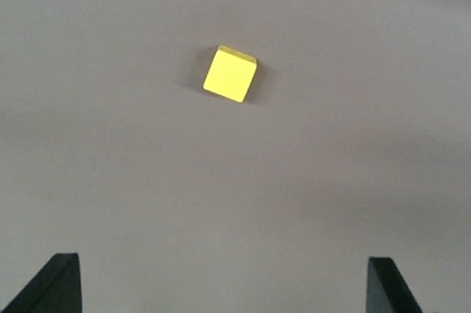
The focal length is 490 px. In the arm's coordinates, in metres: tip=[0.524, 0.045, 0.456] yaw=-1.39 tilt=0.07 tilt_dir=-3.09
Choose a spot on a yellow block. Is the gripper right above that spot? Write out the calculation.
Yellow block: at (230, 73)
Going straight down, the gripper lands at: (250, 77)
Gap right in the picture ≈ -0.024 m
Gap up in the picture ≈ 0.004 m
Picture right, in the arm's axes = (cos(yaw), sin(yaw)) = (cos(-1.39), sin(-1.39)) = (0.180, -0.984)
Picture up, in the arm's axes = (-sin(yaw), cos(yaw)) = (0.984, 0.180)
Move = gap right · picture right + gap up · picture up = -0.024 · (0.180, -0.984) + 0.004 · (0.984, 0.180) = (0.000, 0.024) m
Target = tip + move = (0.524, 0.045) + (0.000, 0.024) = (0.524, 0.069) m
Distance to move = √(0.000² + 0.024²) = 0.024 m
Lined up (within 0.02 m)? 0.024 ≥ 0.02, so no
